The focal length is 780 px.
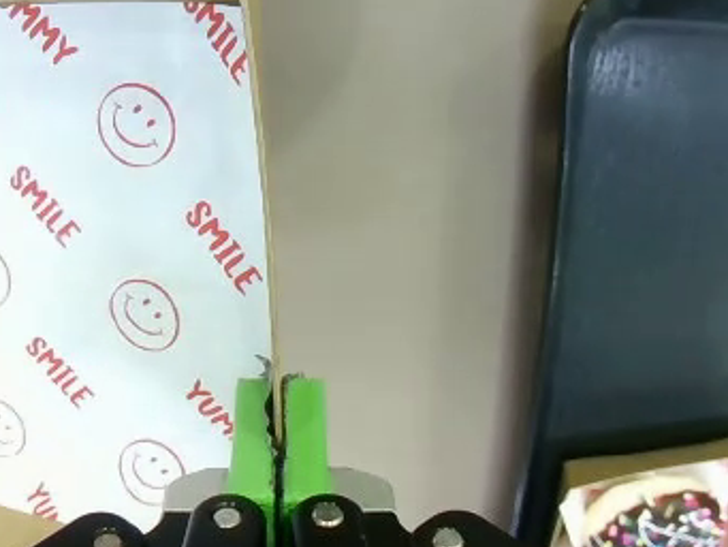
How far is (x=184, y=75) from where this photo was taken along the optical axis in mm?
133

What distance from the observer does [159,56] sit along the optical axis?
0.131 metres

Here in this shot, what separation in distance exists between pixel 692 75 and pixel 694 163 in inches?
1.52

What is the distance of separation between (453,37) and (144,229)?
18.4cm

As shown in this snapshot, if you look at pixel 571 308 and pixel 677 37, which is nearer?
pixel 677 37

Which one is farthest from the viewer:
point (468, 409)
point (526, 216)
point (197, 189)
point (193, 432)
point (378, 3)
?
point (468, 409)

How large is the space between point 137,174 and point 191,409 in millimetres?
53

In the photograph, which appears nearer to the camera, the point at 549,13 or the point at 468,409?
the point at 549,13

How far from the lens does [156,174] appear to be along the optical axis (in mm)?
139

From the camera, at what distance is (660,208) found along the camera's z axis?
32.4 centimetres

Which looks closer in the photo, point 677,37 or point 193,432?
point 193,432

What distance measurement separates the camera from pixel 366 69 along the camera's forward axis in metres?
0.291

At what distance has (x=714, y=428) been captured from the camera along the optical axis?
383 millimetres

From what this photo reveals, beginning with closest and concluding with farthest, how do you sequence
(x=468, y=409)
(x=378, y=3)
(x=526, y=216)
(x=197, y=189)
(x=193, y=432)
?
1. (x=197, y=189)
2. (x=193, y=432)
3. (x=378, y=3)
4. (x=526, y=216)
5. (x=468, y=409)

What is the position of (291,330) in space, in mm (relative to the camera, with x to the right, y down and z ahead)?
(-31, 25, 336)

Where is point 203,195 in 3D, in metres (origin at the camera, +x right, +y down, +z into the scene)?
(-0.030, -0.014, 0.142)

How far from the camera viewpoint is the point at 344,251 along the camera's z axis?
32.3cm

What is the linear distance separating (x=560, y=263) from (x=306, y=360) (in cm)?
11.9

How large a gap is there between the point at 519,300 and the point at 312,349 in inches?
3.72

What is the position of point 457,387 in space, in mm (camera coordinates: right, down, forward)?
(44, 53, 360)

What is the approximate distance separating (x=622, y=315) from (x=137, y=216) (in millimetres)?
262

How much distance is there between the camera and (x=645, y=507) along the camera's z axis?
354 millimetres

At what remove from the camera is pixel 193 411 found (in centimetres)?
16.2
